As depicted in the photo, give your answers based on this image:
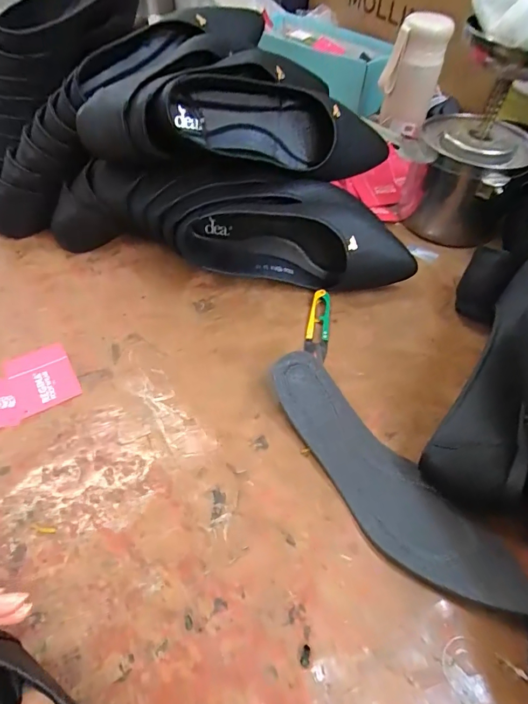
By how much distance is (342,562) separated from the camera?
0.31 m

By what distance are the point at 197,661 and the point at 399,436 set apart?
0.760 feet

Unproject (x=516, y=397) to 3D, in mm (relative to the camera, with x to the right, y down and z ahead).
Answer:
(187, 34, 317)

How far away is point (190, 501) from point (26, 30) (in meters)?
0.56

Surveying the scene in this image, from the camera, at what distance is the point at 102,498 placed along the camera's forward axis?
34.0cm

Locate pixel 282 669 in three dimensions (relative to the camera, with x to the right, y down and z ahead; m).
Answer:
(0.012, 0.202, 0.272)

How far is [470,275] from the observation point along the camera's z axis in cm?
45.4

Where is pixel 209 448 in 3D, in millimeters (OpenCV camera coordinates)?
(-47, 84, 372)

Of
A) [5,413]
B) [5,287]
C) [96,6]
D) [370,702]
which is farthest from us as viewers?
[96,6]

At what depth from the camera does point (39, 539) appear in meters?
0.32

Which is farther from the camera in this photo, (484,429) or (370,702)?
(484,429)

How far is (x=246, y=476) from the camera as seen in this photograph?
1.162 feet

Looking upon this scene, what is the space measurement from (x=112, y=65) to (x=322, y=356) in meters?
0.41

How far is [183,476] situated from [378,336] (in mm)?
247

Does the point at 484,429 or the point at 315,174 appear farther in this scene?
the point at 315,174

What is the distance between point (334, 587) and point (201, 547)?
0.327 ft

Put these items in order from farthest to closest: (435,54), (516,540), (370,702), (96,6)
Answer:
(435,54) → (96,6) → (516,540) → (370,702)

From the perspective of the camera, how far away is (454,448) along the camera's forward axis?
33.0 centimetres

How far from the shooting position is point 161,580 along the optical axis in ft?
0.99

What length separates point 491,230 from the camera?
1.836 feet

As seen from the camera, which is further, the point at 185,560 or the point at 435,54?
the point at 435,54

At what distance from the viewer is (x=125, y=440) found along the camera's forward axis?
14.63 inches

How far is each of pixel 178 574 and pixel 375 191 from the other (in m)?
0.54
